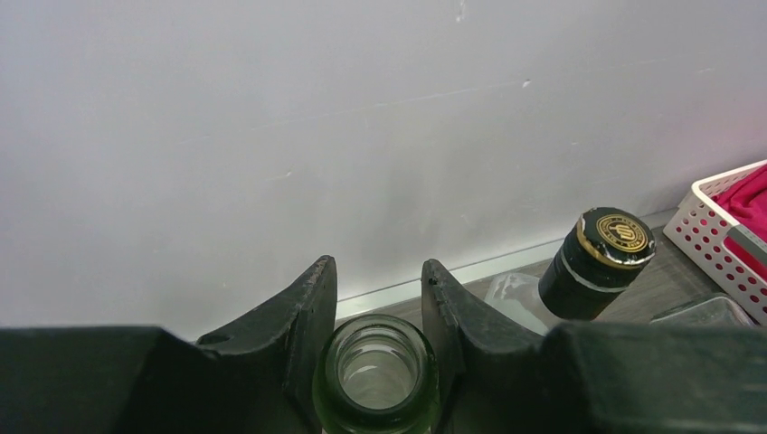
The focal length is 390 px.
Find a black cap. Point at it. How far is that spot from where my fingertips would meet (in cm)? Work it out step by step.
Where the fingertips would meet: pixel (376, 266), depth ≈ 14.9 cm
Black cap: pixel (601, 262), depth ≈ 14.4 cm
Forward = object depth - fingertip depth = 14.4 - 14.9 = -0.5 cm
Right of the fingertips ≈ 8.3 cm
Down from the fingertips ≈ -0.2 cm
Distance = √(forward² + right² + down²) = √((-0.5)² + 8.3² + (-0.2)²) = 8.3 cm
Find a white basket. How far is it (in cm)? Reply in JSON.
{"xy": [724, 221], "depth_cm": 42.6}
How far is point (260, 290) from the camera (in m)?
0.381
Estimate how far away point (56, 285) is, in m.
0.294
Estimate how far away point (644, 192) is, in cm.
49.2
